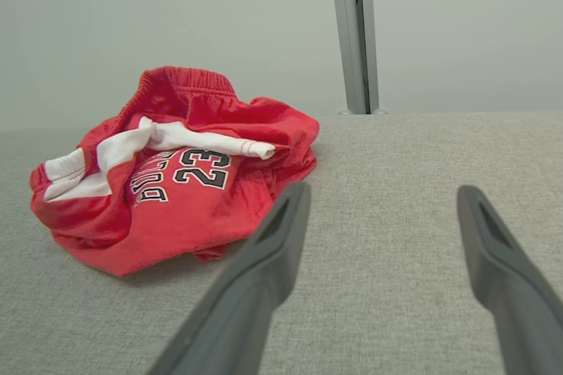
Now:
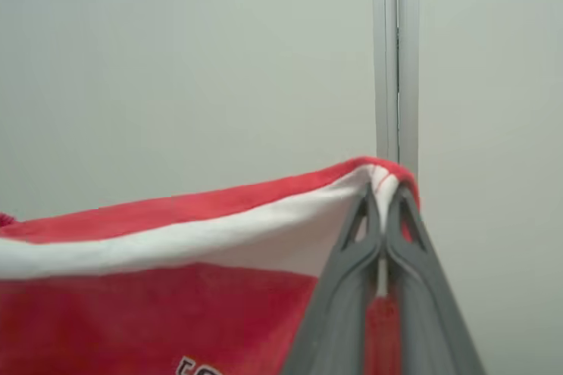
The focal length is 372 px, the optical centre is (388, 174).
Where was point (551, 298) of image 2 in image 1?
[506, 51]
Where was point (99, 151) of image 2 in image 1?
out of view
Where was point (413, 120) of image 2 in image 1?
out of view
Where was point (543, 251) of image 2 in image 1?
[500, 1]
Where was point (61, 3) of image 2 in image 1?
out of view
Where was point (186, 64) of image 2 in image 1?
out of view
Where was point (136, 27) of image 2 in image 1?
out of view
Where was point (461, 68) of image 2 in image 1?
out of view
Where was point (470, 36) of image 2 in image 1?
out of view
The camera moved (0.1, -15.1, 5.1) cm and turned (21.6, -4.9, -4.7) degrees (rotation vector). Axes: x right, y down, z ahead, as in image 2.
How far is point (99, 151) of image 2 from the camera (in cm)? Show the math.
In image 1: out of view, so can't triangulate
Depth ~ 72.6 cm
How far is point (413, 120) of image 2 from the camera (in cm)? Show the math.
In image 1: out of view, so can't triangulate
Depth ~ 60.2 cm
